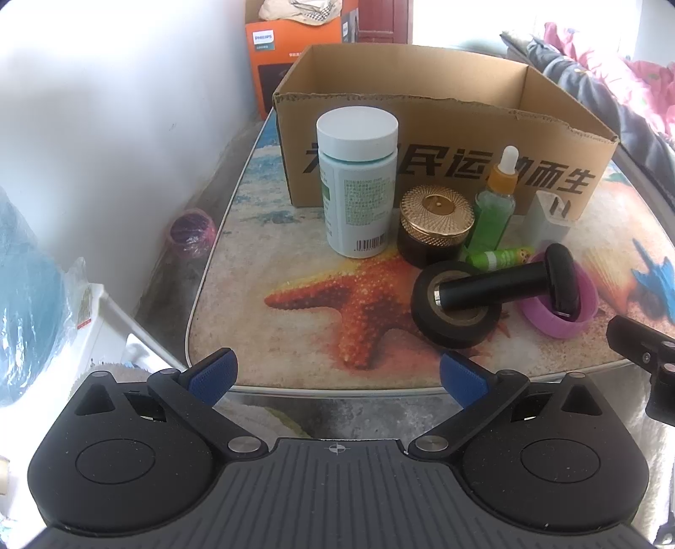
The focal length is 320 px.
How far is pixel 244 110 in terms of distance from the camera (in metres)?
1.262

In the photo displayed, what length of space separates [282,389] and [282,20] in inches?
51.48

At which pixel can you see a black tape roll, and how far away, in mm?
[454, 325], 186 mm

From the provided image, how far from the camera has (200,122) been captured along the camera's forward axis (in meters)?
0.958

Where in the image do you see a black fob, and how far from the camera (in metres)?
[561, 281], 0.189 metres

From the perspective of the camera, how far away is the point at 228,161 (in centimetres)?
114.2

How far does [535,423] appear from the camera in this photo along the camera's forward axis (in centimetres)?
6.0

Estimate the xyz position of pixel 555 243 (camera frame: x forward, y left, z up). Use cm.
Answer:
(20.8, -17.2, 2.9)

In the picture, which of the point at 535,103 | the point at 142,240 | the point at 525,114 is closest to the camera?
the point at 525,114

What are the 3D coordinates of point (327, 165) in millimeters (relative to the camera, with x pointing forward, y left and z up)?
(180, 7, 67)

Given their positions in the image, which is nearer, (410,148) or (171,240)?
(410,148)

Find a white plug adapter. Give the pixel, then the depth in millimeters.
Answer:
(549,216), 200 millimeters

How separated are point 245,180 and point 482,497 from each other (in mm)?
329

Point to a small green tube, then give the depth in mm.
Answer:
(500, 256), 216 mm

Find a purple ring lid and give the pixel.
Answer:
[557,325]

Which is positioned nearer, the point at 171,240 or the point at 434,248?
the point at 434,248

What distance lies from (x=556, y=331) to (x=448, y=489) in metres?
0.184

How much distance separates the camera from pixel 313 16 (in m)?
0.886

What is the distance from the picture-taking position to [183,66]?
2.542 feet

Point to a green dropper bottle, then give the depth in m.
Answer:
(496, 203), 0.195 m

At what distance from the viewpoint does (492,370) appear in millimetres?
180

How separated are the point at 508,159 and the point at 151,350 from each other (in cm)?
57.6

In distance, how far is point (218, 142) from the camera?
3.644 ft
